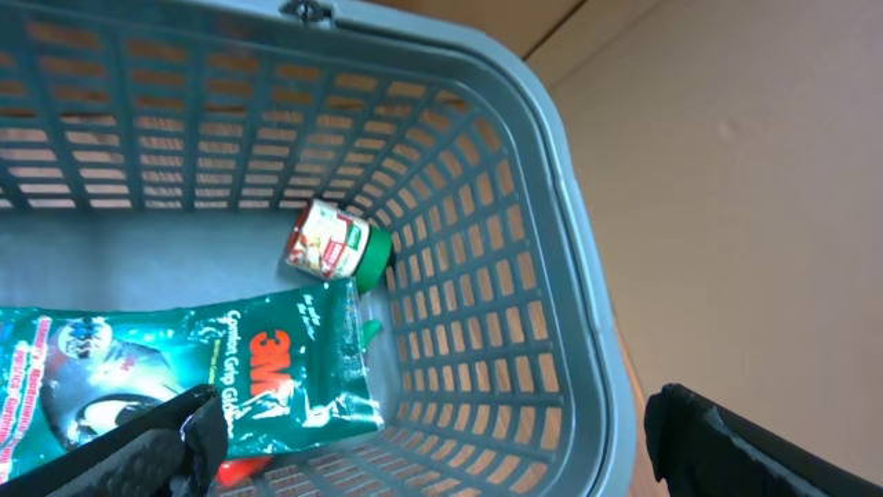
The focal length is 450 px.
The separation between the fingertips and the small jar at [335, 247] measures 0.31 m.
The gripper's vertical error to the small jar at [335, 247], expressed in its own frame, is 0.10 m down.
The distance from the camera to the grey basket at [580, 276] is 0.28 m.
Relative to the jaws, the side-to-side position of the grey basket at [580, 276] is 0.09 m to the right.
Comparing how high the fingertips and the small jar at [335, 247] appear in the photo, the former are lower.
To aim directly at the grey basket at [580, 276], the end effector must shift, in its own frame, down.
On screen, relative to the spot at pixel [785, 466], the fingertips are higher.
